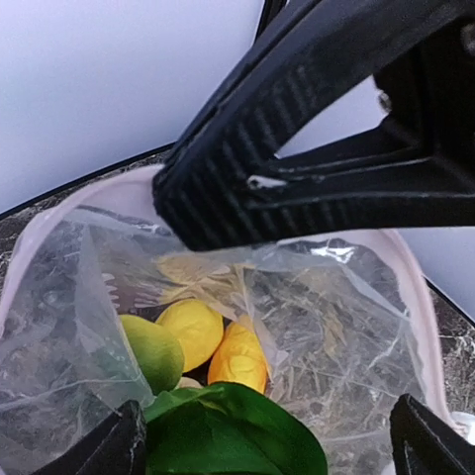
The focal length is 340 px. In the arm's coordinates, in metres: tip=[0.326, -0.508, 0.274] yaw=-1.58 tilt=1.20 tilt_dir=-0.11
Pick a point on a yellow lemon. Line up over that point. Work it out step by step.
Yellow lemon: at (192, 321)
Spot straight below the gripper: (203, 473)
Gap right in the picture ≈ -0.026 m
Gap up in the picture ≈ 0.139 m
Picture right, in the arm's axes = (cos(yaw), sin(yaw)) = (cos(-1.58), sin(-1.58)) = (-0.009, -1.000)
Picture up, in the arm's axes = (-sin(yaw), cos(yaw)) = (1.000, -0.009)
Move = gap right × picture right + gap up × picture up = -0.026 × (-0.009, -1.000) + 0.139 × (1.000, -0.009) = (0.139, 0.025) m
New position = tip + move = (0.326, -0.508) + (0.139, 0.025) = (0.465, -0.483) m
Distance to move = √(0.139² + 0.025²) = 0.141 m
Lined up to begin with (within 0.02 m)? 0.141 ≥ 0.02, so no
